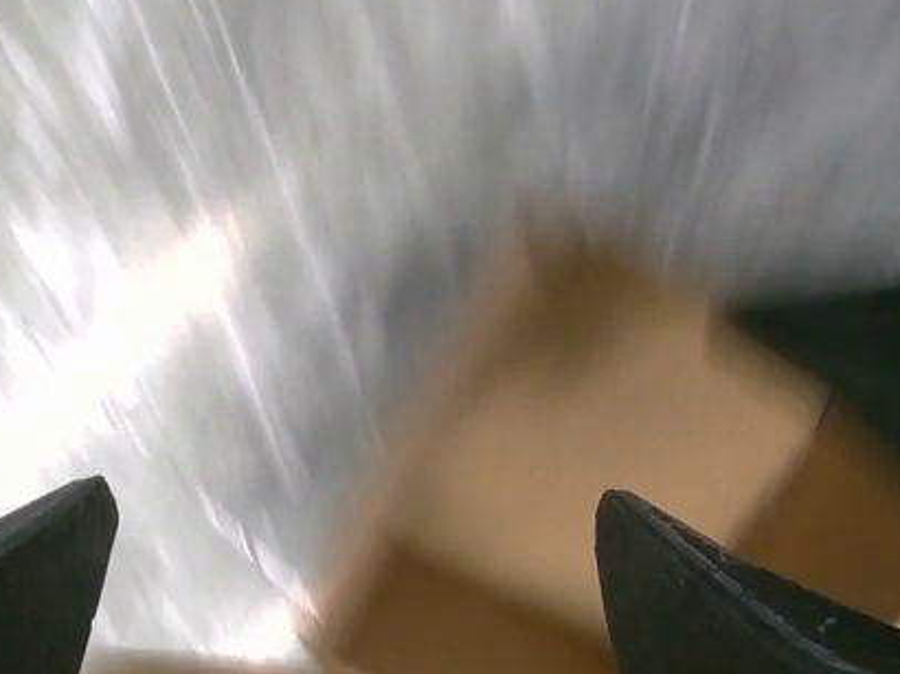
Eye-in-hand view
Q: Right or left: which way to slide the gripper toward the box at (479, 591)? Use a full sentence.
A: In this image, the box at (479, 591) sits on the gripper's right.
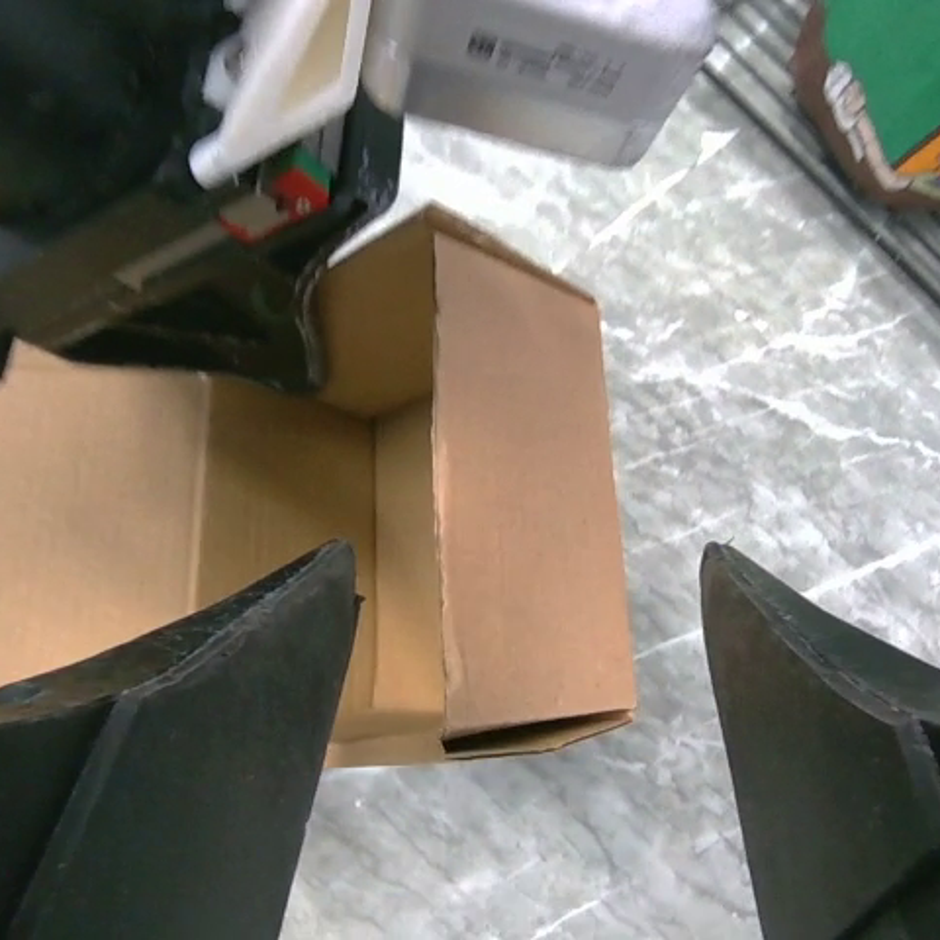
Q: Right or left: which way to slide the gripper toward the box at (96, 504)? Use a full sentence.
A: In this image, the box at (96, 504) sits on the gripper's left.
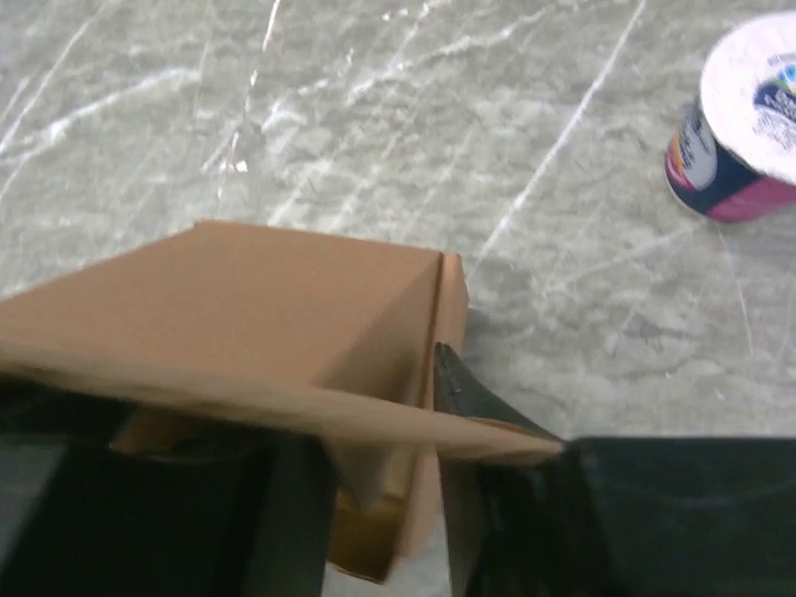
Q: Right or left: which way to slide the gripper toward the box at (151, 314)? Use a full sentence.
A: In this image, the box at (151, 314) sits on the gripper's left.
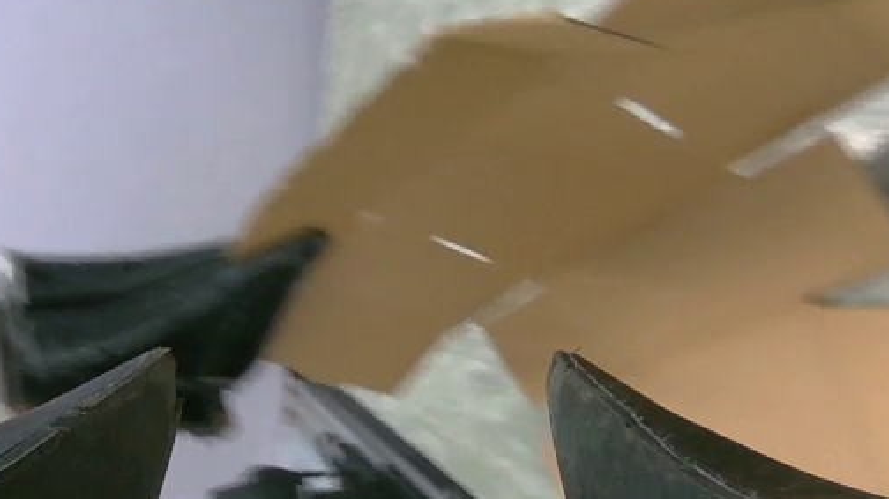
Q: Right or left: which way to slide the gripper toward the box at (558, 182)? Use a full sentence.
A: In this image, the box at (558, 182) sits on the gripper's right.
